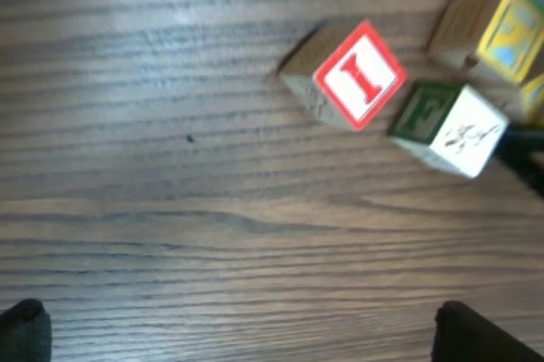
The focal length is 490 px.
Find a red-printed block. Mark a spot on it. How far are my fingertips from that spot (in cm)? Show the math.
Where the fingertips would meet: pixel (229, 327), depth: about 9.5 cm
Red-printed block: pixel (344, 75), depth: about 17.9 cm
Ahead = object depth - fingertip depth = 17.9 - 9.5 = 8.4 cm
Right of the fingertips: about 4.1 cm
Down from the fingertips: about -6.3 cm
Total distance = sqrt(ahead^2 + right^2 + down^2) = sqrt(8.4^2 + 4.1^2 + (-6.3)^2) = 11.3 cm
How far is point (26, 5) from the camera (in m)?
0.169
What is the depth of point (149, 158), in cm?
19.2
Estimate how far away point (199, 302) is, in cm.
21.1
